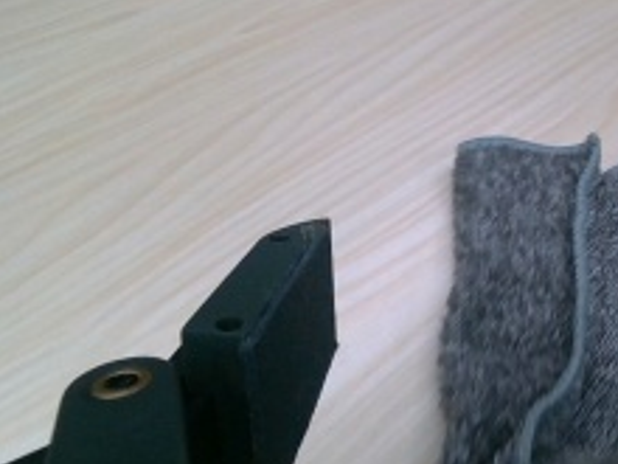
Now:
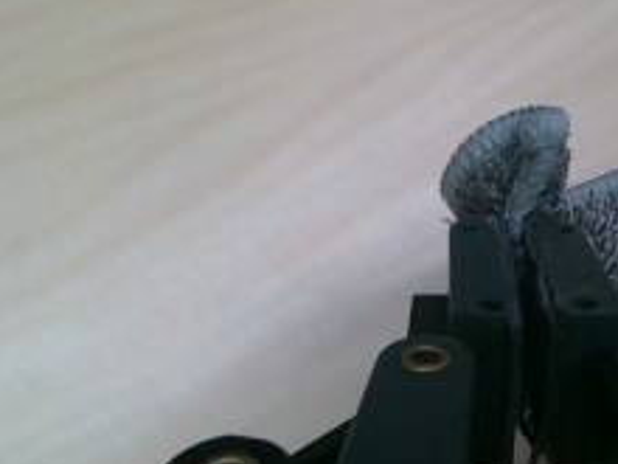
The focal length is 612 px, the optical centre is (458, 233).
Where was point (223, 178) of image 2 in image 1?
[112, 225]
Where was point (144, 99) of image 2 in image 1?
[60, 181]
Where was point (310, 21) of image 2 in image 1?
[179, 109]
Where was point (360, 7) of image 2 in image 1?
[217, 93]
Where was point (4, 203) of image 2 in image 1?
out of view
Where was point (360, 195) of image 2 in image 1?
[208, 222]
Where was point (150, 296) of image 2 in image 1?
[61, 306]
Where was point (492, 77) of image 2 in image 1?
[311, 126]
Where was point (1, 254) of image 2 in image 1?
out of view
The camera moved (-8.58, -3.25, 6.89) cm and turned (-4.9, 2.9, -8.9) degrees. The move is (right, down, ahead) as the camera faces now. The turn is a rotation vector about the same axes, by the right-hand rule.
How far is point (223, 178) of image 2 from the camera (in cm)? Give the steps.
Match in image 1: (112, 225)
Lens distortion: small
Corrected for the turn = (112, 225) rotated by (4.9, -2.9, 8.9) degrees = (77, 113)
Parallax in x = 77 − 223 = -146 px
Pixels from centre = 77 − 458 = -381 px
Depth = (focal length × move right − pixels from centre × move ahead) ÷ parallax = (612 × (-8.58) − (-381) × 6.89) ÷ (-146) = (-5250.96 − (-2625.09)) ÷ (-146) = -2625.87 ÷ (-146) = 18.0 cm
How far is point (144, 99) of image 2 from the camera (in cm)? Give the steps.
Match in image 1: (60, 181)
Lens distortion: small
Corrected for the turn = (60, 181) rotated by (4.9, -2.9, 8.9) degrees = (26, 58)
Parallax in x = 26 − 144 = -118 px
Pixels from centre = 26 − 458 = -432 px
Depth = (focal length × move right − pixels from centre × move ahead) ÷ parallax = (612 × (-8.58) − (-432) × 6.89) ÷ (-118) = (-5250.96 − (-2976.48)) ÷ (-118) = -2274.48 ÷ (-118) = 19.3 cm
